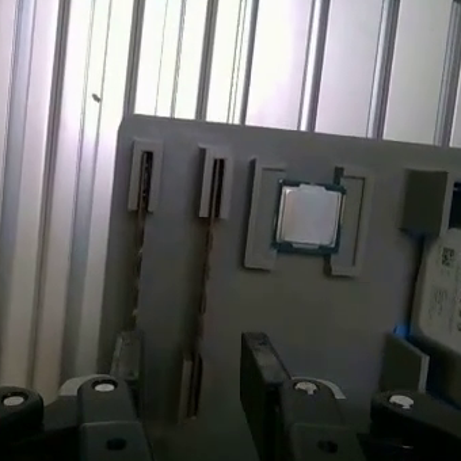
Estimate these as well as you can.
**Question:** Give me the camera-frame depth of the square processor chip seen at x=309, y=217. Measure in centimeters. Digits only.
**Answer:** 28.2

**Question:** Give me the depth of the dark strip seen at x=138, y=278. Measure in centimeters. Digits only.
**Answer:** 29.2

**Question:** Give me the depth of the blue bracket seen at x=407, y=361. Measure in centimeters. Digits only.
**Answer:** 27.8

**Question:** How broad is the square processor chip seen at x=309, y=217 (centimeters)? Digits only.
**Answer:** 3.3

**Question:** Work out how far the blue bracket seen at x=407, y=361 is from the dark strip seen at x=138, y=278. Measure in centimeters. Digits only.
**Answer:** 14.7

